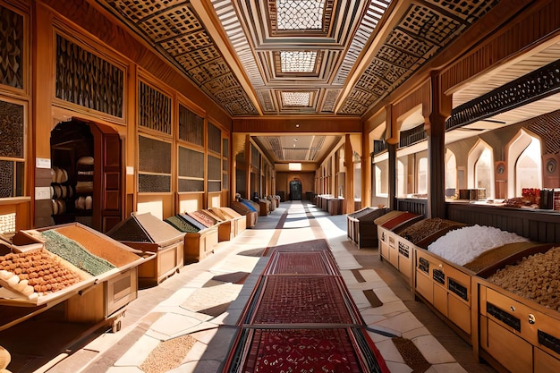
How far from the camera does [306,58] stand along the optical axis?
20.2 ft

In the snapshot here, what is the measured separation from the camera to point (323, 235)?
8.80 metres

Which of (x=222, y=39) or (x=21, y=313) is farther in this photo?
(x=222, y=39)

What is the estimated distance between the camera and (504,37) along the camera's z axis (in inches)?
137

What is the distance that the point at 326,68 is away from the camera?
6488 millimetres

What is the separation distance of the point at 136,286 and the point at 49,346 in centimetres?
93

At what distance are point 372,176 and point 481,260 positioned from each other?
874 centimetres

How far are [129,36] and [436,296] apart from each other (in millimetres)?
5444

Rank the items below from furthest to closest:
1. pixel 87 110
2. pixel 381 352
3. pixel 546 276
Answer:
pixel 87 110 → pixel 381 352 → pixel 546 276

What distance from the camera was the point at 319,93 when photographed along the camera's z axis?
26.4 ft

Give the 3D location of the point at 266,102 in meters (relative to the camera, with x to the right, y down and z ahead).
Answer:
(-0.42, -2.54, 8.95)

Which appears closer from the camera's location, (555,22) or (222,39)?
(555,22)

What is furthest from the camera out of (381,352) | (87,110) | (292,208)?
(292,208)

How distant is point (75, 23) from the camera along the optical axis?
3.52 meters

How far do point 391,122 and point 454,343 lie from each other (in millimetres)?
5348

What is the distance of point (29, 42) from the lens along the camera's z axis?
119 inches

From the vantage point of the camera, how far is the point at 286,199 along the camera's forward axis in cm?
3375

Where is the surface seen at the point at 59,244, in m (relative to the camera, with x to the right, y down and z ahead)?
(-2.11, 0.56, 2.82)

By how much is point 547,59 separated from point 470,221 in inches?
121

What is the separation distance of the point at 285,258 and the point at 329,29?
14.1ft

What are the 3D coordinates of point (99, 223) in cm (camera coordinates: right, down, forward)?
(-282, 57, 463)

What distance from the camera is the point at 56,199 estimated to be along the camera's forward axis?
15.4 feet

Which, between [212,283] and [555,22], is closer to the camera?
[555,22]
